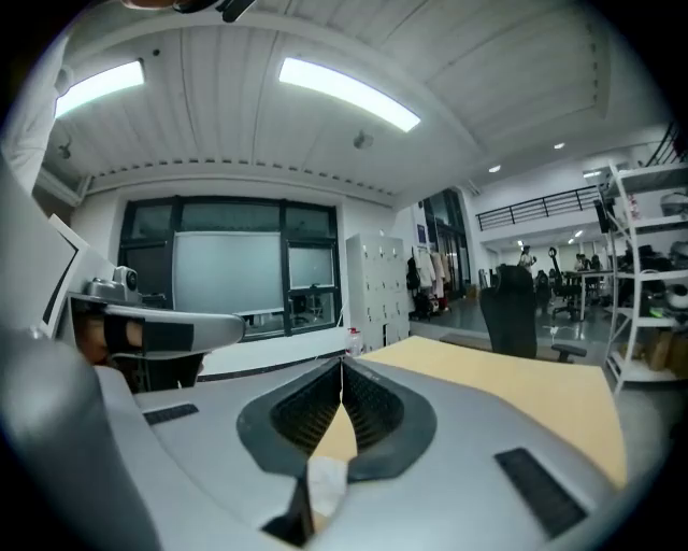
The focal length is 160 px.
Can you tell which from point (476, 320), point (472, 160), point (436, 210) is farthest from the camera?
point (436, 210)

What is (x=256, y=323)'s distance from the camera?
7.303 feet

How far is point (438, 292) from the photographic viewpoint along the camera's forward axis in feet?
10.167

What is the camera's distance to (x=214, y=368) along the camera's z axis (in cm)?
153.8

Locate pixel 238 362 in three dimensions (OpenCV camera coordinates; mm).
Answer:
(-1310, 1060, 1693)

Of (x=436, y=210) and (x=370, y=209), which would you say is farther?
(x=436, y=210)

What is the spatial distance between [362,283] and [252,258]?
65.26 inches

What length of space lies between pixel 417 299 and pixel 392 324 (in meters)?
1.100

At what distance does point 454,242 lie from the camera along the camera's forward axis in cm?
492.9

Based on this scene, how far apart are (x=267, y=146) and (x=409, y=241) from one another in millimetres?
3049

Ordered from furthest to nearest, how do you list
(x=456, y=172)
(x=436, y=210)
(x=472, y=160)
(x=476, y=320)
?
(x=436, y=210), (x=476, y=320), (x=456, y=172), (x=472, y=160)

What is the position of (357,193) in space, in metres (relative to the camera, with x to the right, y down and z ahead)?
(0.247, -1.460, 2.648)

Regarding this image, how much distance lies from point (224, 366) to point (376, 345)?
6.748ft

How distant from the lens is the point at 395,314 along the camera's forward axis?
2426 mm

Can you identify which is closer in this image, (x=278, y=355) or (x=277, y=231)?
(x=278, y=355)

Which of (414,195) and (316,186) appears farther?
(414,195)

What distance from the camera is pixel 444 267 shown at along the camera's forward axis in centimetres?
322.1

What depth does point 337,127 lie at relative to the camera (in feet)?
4.709

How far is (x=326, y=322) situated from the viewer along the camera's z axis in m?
2.804

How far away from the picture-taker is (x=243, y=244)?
2.180 metres

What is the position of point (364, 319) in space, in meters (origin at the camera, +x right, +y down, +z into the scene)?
(0.296, 0.573, 2.174)

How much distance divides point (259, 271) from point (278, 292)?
0.424m

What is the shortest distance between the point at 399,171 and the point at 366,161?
23.78 inches
